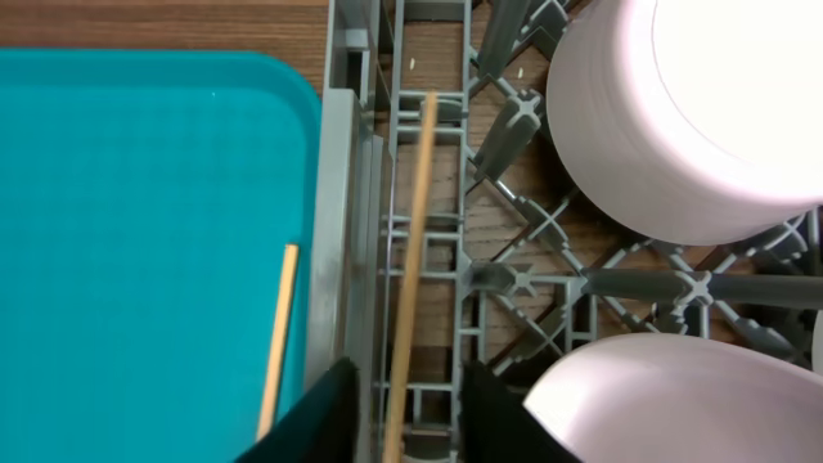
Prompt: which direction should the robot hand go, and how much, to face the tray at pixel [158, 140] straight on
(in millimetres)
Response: 138mm left and 21mm up should do it.

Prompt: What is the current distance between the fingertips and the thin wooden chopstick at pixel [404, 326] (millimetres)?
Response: Looks like 103mm.

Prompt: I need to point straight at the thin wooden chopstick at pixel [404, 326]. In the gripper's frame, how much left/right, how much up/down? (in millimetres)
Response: It's 2mm left and 52mm down.

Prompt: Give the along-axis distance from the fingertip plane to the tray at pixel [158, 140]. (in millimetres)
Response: 155mm ahead.

